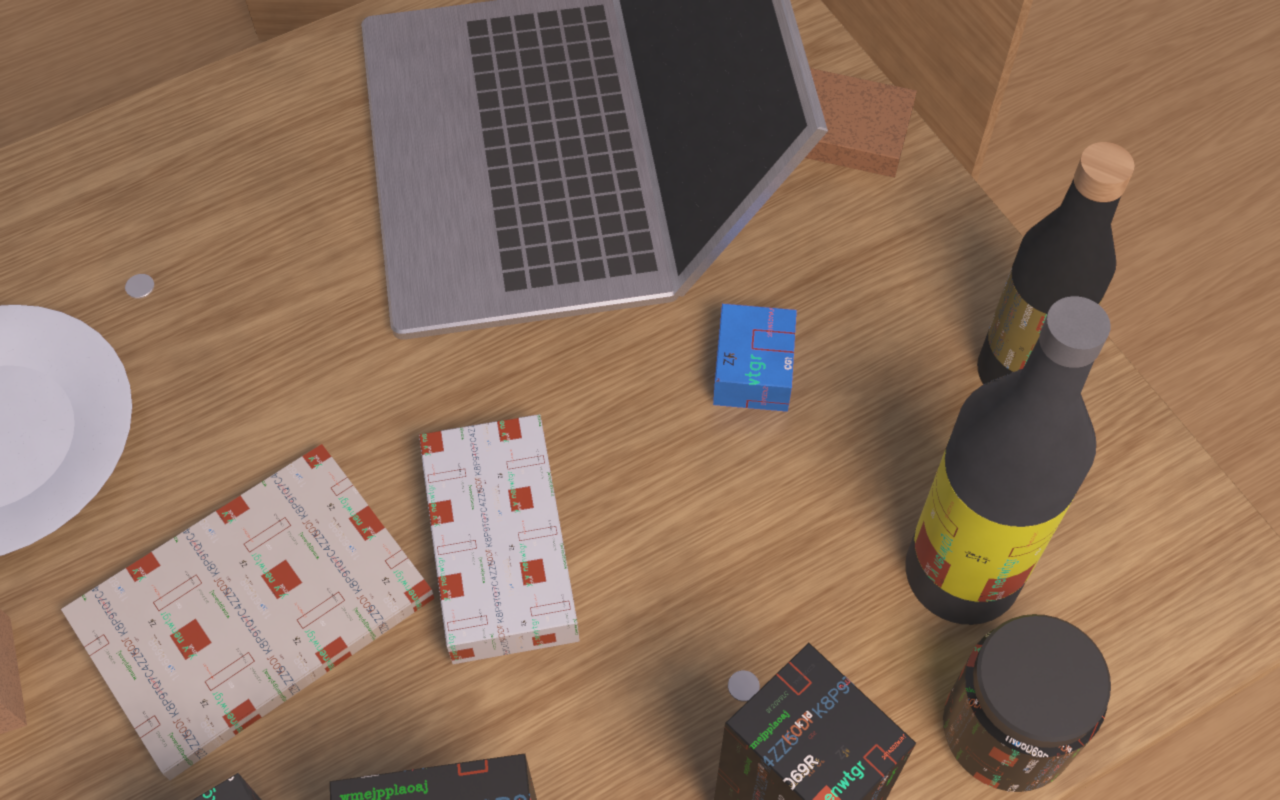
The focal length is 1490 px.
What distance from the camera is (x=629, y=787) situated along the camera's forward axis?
2.979 feet

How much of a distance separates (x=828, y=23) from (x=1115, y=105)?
97.5 centimetres

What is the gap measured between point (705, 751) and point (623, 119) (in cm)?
49.2

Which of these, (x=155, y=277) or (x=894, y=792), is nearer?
(x=894, y=792)

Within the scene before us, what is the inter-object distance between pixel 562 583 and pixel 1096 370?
0.410 meters

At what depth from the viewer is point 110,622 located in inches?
37.22

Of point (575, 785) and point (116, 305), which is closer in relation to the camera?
point (575, 785)

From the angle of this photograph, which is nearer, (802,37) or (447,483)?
(447,483)

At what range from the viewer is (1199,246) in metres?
1.930

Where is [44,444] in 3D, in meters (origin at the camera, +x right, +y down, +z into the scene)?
(-0.407, 0.030, 1.022)

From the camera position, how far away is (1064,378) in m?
0.733

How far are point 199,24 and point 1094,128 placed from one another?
125.9cm

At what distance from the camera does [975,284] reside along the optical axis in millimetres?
1087

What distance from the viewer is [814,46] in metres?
1.201

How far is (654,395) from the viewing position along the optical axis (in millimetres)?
1043

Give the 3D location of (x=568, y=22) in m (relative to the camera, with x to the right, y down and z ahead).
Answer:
(-0.057, -0.303, 1.198)

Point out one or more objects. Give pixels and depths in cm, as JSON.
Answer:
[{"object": "coin", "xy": [139, 286], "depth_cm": 108.8}]

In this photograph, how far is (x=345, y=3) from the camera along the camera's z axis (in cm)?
204.0
